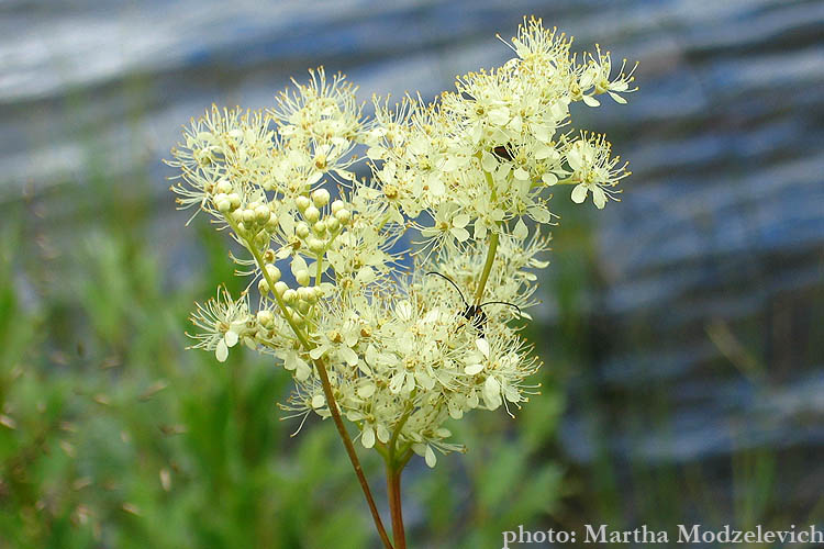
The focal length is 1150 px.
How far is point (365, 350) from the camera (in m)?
0.181
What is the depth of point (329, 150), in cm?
19.5
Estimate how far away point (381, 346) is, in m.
0.181
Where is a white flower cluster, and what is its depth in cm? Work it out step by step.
Pixel: (360, 226)
Edges: (219, 358), (621, 71)
Size in pixels = √((621 − 219)² + (358 − 71)²) = 494 px
Physical size ≈ 8.0 cm
Depth = focal length × physical size / size in pixels = 1150 × 8.0 / 494 = 18.6 cm
